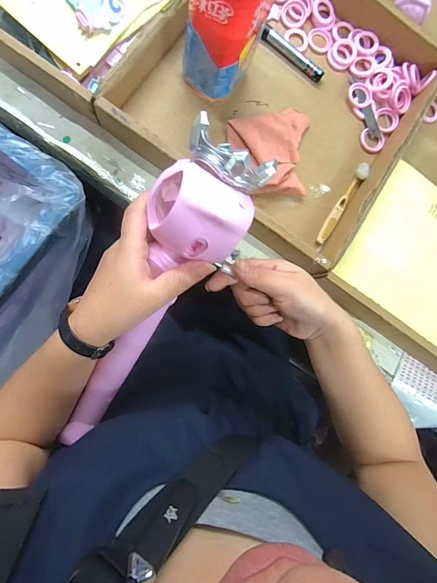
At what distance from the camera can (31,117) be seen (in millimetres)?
391

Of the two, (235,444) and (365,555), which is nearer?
(365,555)

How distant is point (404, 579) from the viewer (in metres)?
0.21

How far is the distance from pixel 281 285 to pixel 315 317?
4.6 centimetres

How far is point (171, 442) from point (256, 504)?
3.18 inches

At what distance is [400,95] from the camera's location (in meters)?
0.47

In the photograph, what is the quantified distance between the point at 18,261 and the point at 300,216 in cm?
36.6

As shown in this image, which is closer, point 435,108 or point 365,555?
point 365,555

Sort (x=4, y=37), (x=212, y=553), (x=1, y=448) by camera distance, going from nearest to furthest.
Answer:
(x=212, y=553) < (x=1, y=448) < (x=4, y=37)

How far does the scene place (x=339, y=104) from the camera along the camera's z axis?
0.47m

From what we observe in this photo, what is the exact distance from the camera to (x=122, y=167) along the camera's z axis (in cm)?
41.0

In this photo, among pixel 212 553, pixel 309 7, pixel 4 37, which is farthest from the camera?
pixel 309 7

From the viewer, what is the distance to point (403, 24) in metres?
0.45

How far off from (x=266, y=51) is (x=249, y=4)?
172mm

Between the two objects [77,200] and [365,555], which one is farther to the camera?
[77,200]

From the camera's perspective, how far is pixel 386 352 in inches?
18.55

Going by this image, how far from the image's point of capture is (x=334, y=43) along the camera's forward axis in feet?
1.53

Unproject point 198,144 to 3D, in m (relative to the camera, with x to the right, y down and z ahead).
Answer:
(-0.015, -0.114, 0.240)

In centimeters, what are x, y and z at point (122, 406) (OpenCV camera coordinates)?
(-11.2, 13.2, 36.9)

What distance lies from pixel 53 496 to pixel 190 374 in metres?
0.24

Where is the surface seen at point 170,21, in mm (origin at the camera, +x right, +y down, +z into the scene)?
(-59, -337, 381)

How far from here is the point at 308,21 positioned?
465 millimetres

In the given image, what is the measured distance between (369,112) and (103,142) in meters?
0.39
